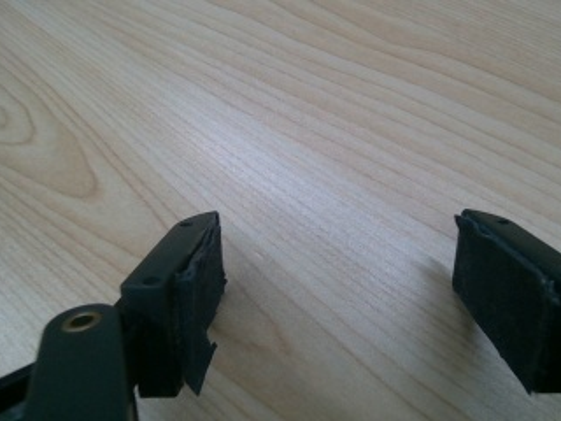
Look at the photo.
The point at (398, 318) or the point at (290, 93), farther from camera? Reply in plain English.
Of the two, the point at (398, 318) and the point at (290, 93), the farther is the point at (290, 93).

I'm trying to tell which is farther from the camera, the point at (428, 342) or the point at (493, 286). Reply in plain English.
From the camera's viewpoint, the farther of the point at (428, 342) and the point at (493, 286) is the point at (428, 342).

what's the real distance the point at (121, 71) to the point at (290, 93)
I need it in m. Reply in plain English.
The actual distance between the point at (121, 71) and the point at (290, 93) is close to 0.069 meters.

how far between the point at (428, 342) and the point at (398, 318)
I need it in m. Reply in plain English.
Going straight from the point at (428, 342) to the point at (398, 318) covers 0.010 meters.

